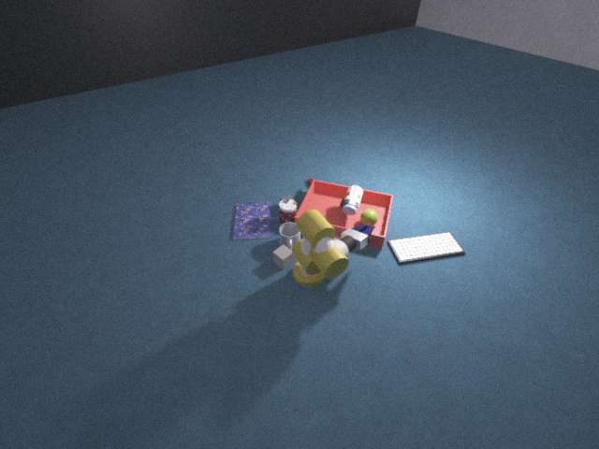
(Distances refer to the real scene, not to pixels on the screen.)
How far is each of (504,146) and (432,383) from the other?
5.582ft

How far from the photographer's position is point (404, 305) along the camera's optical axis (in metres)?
1.193

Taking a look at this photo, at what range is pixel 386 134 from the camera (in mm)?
2157

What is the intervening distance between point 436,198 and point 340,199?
1.641 feet

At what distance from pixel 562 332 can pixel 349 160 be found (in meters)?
1.266

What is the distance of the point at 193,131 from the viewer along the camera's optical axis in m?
2.178

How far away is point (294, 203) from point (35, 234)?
1191 millimetres

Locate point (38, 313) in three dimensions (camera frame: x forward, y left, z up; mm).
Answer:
(1163, 948, -325)

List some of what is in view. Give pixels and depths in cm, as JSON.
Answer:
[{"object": "book", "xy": [252, 221], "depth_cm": 150.9}, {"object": "keyboard", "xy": [425, 248], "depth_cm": 138.3}, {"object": "jar", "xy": [352, 200], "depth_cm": 145.1}]

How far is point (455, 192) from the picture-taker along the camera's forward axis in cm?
169.5

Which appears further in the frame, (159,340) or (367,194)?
(367,194)

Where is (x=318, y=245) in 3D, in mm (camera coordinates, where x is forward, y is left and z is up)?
(1097, -66, -72)

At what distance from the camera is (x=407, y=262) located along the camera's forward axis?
52.55 inches

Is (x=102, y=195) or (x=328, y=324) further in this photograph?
(x=102, y=195)

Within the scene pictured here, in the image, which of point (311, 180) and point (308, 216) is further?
point (311, 180)

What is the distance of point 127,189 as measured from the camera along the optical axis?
1.705m

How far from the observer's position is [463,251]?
137.2cm

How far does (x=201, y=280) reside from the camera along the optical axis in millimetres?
1275
